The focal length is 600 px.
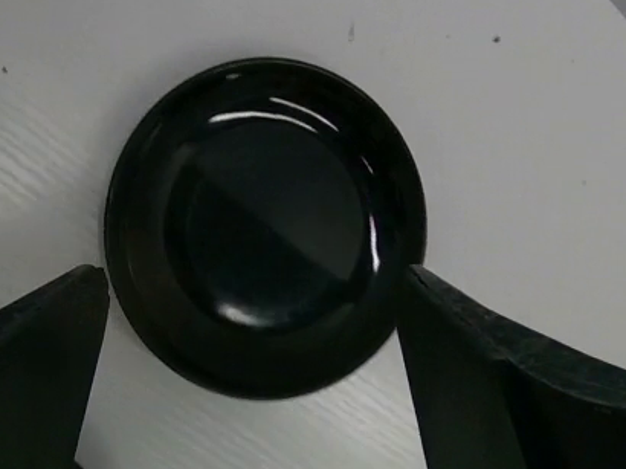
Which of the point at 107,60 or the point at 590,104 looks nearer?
the point at 107,60

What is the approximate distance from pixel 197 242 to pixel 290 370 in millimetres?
69

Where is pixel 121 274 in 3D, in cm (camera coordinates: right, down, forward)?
(-7.5, 1.5, 23.0)

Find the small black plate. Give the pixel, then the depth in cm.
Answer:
(266, 220), 25.9 cm

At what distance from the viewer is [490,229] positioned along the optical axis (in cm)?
32.2

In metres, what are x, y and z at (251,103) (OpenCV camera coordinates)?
(-0.026, -0.056, 0.250)

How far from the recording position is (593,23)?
35.2cm

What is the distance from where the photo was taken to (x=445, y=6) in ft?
1.01

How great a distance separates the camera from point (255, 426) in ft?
0.89

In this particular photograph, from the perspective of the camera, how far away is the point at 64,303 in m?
0.12

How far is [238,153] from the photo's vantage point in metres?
0.25

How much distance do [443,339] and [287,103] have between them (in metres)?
0.17

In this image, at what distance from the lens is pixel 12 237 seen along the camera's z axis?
0.23m

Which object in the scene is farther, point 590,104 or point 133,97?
point 590,104

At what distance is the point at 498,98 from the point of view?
1.063 ft

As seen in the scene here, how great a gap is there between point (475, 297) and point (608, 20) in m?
0.19

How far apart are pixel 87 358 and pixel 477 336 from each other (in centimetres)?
8.9

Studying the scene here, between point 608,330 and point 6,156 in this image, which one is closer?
point 6,156
